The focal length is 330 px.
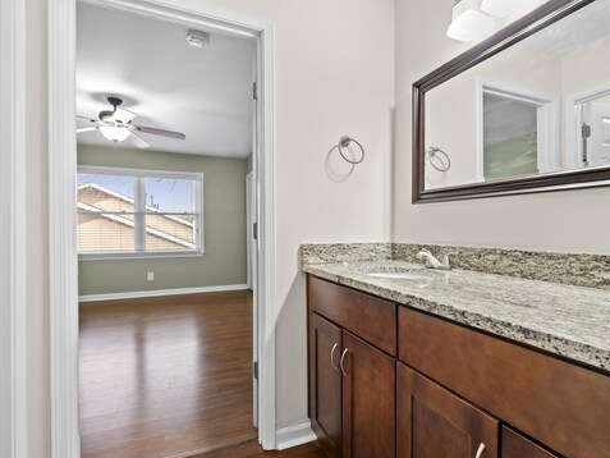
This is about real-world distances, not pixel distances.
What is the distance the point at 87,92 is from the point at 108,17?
1.47 metres

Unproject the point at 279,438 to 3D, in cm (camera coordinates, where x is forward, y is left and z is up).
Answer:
(168, 12, -107)

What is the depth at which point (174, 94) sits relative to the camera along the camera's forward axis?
336 cm

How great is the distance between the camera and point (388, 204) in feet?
6.47

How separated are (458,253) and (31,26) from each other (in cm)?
201

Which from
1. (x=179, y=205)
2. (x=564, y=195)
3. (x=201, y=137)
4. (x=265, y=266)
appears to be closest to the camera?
(x=564, y=195)

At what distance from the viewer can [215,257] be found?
5.94 meters

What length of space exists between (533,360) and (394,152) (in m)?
1.57

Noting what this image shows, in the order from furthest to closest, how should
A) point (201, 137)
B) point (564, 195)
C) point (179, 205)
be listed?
1. point (179, 205)
2. point (201, 137)
3. point (564, 195)

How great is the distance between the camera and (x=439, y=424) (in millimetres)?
833

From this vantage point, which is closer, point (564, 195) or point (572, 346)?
point (572, 346)

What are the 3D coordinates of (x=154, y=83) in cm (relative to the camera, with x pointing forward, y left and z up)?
(314, 137, 134)

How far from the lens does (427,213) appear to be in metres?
1.71

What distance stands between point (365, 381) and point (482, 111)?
1.26m

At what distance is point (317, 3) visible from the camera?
1791mm

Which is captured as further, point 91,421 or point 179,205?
point 179,205

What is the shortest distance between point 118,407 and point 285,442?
3.65 ft

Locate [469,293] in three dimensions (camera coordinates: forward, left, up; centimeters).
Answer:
(93, -49, -19)

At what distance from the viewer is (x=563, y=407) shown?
54 cm

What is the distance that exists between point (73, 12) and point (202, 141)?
3636mm

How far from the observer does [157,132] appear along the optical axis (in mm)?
3653

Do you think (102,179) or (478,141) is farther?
(102,179)

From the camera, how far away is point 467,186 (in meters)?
1.48
